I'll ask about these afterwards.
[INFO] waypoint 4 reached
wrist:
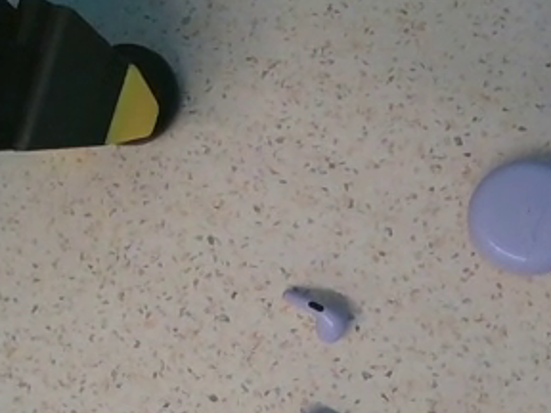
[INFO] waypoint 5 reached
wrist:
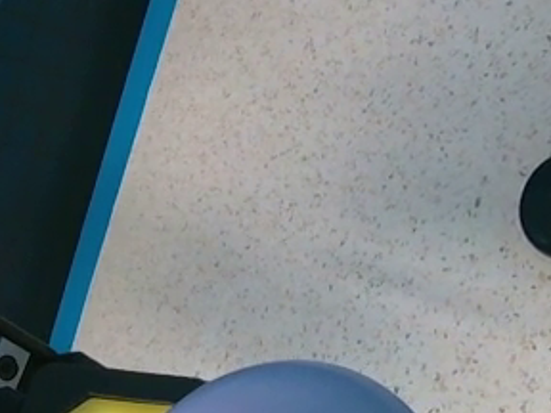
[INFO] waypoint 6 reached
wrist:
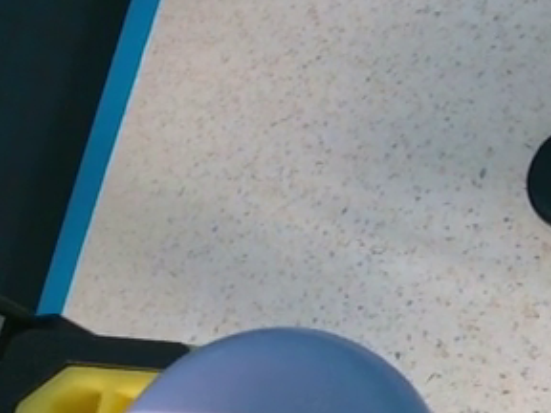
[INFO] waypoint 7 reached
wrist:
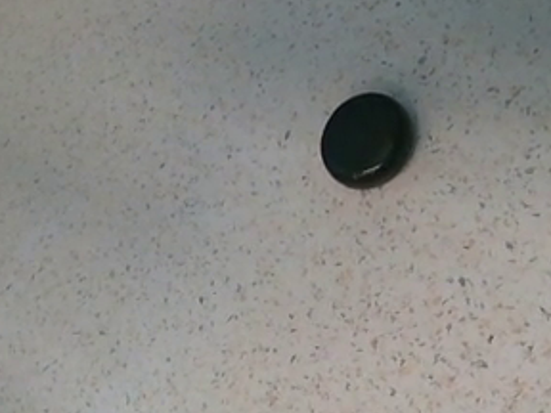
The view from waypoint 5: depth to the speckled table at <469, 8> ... 16.3 inches
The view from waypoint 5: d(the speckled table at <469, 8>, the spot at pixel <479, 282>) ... 6.1 inches
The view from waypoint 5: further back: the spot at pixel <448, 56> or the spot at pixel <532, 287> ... the spot at pixel <448, 56>
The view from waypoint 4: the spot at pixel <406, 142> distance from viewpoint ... 13.7 inches
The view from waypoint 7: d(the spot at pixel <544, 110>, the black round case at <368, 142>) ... 3.3 inches
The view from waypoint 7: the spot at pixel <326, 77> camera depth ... 16.5 inches
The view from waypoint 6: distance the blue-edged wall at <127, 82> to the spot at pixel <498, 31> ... 15.8 inches
